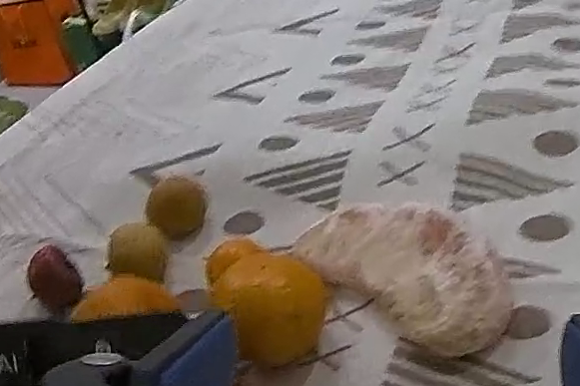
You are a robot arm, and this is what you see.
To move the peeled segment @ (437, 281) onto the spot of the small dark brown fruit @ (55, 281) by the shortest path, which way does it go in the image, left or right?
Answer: left
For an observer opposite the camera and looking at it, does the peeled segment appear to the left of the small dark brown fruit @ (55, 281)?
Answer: yes
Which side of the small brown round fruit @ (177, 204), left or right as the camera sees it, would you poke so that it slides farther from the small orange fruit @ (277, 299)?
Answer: right
